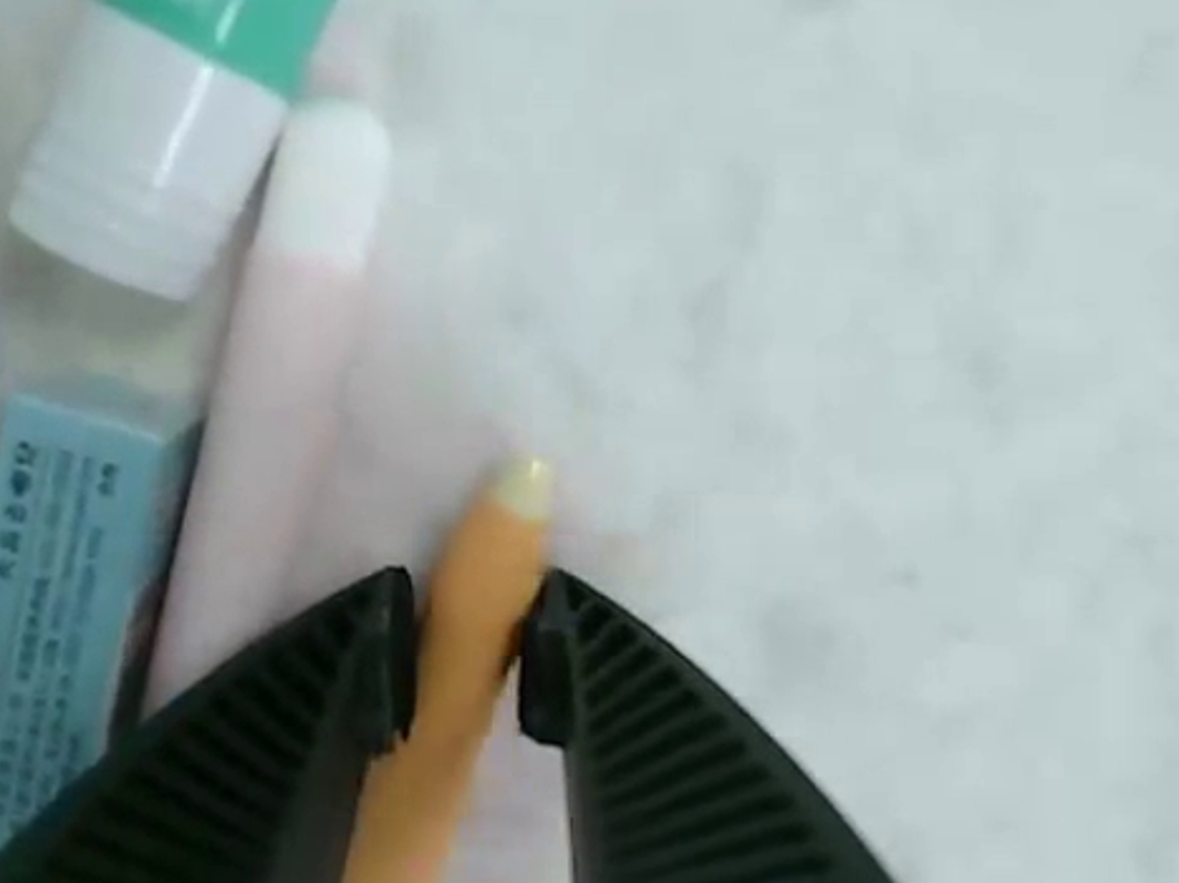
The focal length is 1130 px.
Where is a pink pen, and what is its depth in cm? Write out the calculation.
Pixel: (276, 404)
Edge pixels: (209, 397), (338, 426)
Apparent size = √((338 − 209)² + (426 − 397)²) = 132 px
Physical size ≈ 1.6 cm
Distance = focal length × physical size ÷ apparent size = 1130 × 1.6 ÷ 132 = 13.7 cm
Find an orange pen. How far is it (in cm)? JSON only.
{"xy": [498, 546], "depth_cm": 13.5}
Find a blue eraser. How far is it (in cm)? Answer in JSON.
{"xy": [51, 604], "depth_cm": 13.0}
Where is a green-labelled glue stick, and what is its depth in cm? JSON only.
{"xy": [213, 29], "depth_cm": 11.8}
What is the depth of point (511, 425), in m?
0.146
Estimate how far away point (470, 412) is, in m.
0.146
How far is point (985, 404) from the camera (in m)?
0.141
